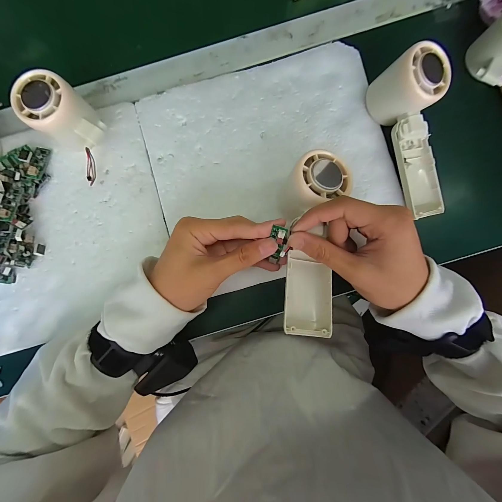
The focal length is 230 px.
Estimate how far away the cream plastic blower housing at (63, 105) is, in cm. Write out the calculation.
Edge pixels: (19, 76), (91, 148)
Physical size: about 10.6 cm
Apparent size = sqrt((91 - 19)^2 + (148 - 76)^2) = 102 px
Distance from the camera = focal length * physical size / apparent size = 230 * 10.6 / 102 = 23.9 cm
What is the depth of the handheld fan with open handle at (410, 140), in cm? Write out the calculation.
Edge pixels: (426, 40), (416, 219)
Physical size: about 19.6 cm
Apparent size = sqrt((426 - 416)^2 + (219 - 40)^2) = 179 px
Distance from the camera = focal length * physical size / apparent size = 230 * 19.6 / 179 = 25.2 cm
